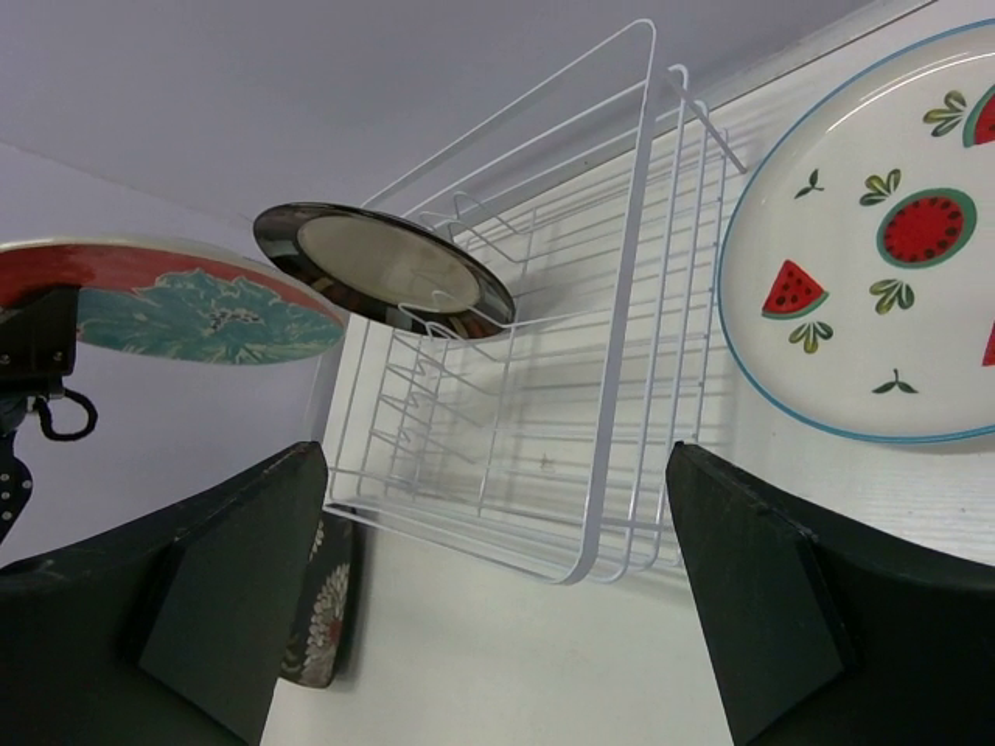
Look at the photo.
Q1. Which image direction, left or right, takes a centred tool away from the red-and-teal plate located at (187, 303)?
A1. right

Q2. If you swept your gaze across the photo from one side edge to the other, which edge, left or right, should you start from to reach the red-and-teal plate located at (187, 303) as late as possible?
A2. right

